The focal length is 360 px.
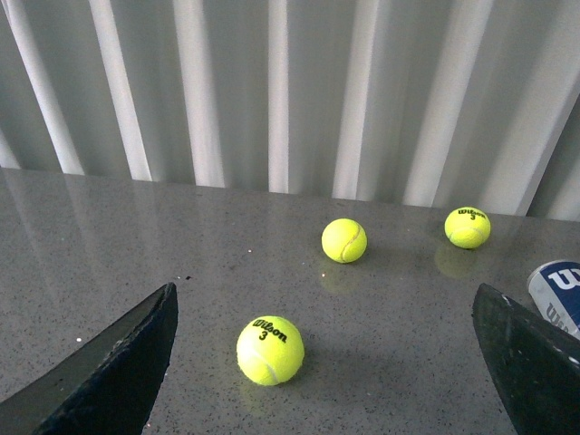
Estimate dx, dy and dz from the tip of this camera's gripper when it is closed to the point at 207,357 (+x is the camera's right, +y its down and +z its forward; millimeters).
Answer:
(-97, 123, 283)

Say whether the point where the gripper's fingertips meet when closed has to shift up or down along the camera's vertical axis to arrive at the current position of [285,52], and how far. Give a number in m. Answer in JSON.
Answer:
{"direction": "up", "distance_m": 0.300}

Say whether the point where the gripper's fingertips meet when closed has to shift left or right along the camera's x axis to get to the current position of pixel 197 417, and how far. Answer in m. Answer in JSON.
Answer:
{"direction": "left", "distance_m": 0.094}

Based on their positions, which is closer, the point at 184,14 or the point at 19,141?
the point at 184,14

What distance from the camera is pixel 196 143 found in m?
0.688

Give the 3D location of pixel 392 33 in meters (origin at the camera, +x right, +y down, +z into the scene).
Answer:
(0.160, -0.295, 0.558)

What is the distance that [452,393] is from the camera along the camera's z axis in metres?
0.361

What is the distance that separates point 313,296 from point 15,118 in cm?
69.2

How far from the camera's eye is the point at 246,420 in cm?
33.2

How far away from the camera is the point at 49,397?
0.198 ft

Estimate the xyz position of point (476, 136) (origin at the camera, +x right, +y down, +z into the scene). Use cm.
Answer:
(32.6, -15.1, 62.8)

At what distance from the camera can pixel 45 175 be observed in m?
0.746

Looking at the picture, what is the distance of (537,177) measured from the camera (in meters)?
0.645

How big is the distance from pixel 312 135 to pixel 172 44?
11.07 inches

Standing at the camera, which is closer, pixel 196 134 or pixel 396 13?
pixel 396 13

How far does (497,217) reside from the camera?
2.285ft

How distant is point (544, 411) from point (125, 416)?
87mm

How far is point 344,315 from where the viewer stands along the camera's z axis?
0.449m

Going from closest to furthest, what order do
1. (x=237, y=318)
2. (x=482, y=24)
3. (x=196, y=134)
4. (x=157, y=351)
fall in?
(x=157, y=351), (x=237, y=318), (x=482, y=24), (x=196, y=134)

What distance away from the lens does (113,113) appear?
68.2 centimetres

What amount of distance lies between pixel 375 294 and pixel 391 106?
0.328 m

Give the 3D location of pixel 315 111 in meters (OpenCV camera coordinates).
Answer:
(0.046, -0.196, 0.633)

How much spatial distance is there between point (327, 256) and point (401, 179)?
0.242 m

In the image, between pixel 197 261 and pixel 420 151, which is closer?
pixel 197 261

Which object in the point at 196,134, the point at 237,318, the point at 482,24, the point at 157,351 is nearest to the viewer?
the point at 157,351

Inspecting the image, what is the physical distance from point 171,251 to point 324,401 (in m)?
0.316

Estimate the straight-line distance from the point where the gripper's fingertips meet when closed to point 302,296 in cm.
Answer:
38.1
